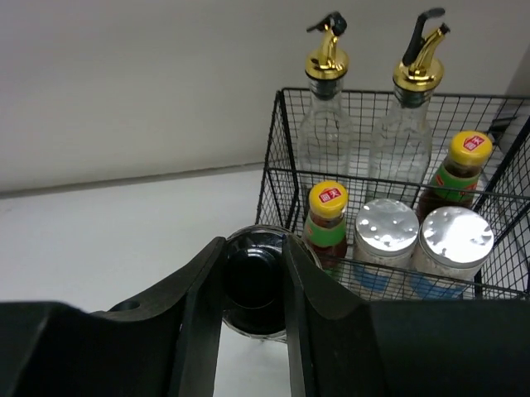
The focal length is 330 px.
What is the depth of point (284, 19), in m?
0.418
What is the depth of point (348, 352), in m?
0.039
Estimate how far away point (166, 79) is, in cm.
48.7
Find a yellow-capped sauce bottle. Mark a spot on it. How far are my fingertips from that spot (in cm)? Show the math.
Where the fingertips would meet: at (255, 243), depth ≈ 14.9 cm
Yellow-capped sauce bottle: at (325, 227), depth ≈ 29.7 cm
Ahead = object depth - fingertip depth = 29.7 - 14.9 = 14.8 cm
Right of the fingertips ≈ 5.8 cm
Down from the fingertips ≈ 0.5 cm
Distance = √(ahead² + right² + down²) = √(14.8² + 5.8² + 0.5²) = 15.9 cm
